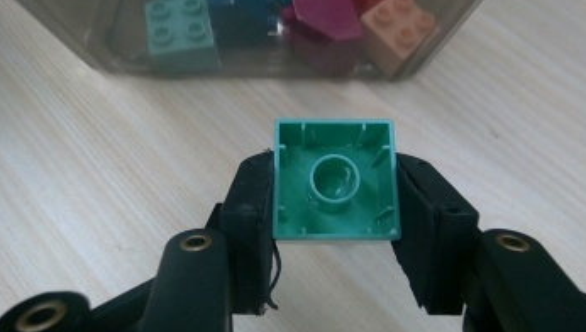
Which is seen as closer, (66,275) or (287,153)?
(287,153)

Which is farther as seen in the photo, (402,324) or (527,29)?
(527,29)

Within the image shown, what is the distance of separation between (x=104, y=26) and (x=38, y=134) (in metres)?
0.07

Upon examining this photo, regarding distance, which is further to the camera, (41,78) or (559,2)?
(559,2)

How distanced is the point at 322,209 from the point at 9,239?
15.9cm

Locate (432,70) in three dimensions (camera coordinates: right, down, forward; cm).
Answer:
(8.1, -5.6, 21.0)

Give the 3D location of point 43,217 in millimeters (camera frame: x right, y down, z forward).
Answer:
(-118, 24, 175)

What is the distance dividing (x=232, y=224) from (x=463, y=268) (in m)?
0.05

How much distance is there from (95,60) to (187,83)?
0.148 feet

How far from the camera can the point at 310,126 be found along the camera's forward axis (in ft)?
0.33

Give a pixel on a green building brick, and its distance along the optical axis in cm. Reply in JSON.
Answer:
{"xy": [334, 178], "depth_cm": 10.7}

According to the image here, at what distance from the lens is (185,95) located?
0.655 ft

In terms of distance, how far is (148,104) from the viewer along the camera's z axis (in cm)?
19.7

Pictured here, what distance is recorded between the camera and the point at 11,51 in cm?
20.7

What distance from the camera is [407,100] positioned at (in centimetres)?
20.2

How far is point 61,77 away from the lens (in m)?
0.20

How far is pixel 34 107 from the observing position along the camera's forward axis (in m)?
0.20

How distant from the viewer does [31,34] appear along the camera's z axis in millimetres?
211
